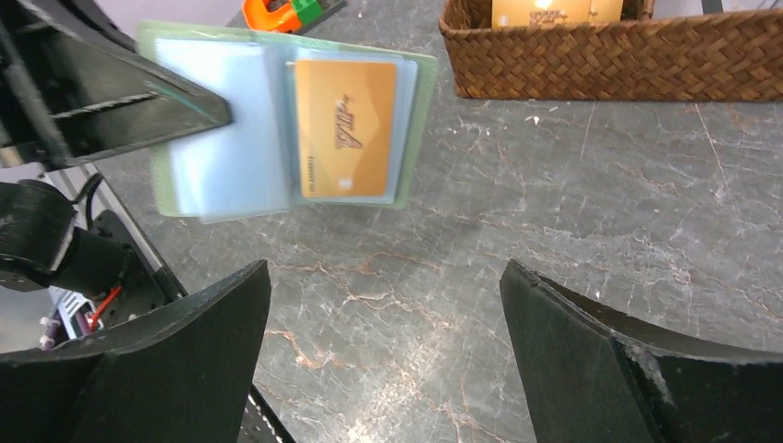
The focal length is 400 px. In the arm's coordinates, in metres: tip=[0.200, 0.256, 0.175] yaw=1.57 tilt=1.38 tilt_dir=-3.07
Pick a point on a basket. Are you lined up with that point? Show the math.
Basket: at (705, 57)
Spot straight below the gripper: (466, 347)
Gap right in the image ≈ 0.188 m
Gap up in the image ≈ 0.171 m
Image right, in the arm's axes = (cos(yaw), sin(yaw)) = (cos(1.57), sin(1.57)) = (0.001, 1.000)
Image up, in the arm's axes = (-sin(yaw), cos(yaw)) = (-1.000, 0.001)
Move = gap right × image right + gap up × image up = 0.188 × (0.001, 1.000) + 0.171 × (-1.000, 0.001) = (-0.171, 0.188) m
Target = tip + move = (0.200, 0.256) + (-0.171, 0.188) = (0.029, 0.444) m
Distance to move = √((-0.171)² + 0.188²) = 0.254 m
Lined up (within 0.02 m)? 0.254 ≥ 0.02, so no
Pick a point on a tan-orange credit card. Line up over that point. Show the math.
Tan-orange credit card: at (346, 89)
Spot straight below the gripper: (466, 347)
Gap right in the image ≈ -0.026 m
Gap up in the image ≈ 0.110 m
Image right, in the arm's axes = (cos(yaw), sin(yaw)) = (cos(1.57), sin(1.57)) = (0.001, 1.000)
Image up, in the arm's axes = (-sin(yaw), cos(yaw)) = (-1.000, 0.001)
Move = gap right × image right + gap up × image up = -0.026 × (0.001, 1.000) + 0.110 × (-1.000, 0.001) = (-0.110, -0.026) m
Target = tip + move = (0.200, 0.256) + (-0.110, -0.026) = (0.090, 0.230) m
Distance to move = √((-0.110)² + (-0.026)²) = 0.113 m
Lined up to begin with (within 0.02 m)? 0.113 ≥ 0.02, so no
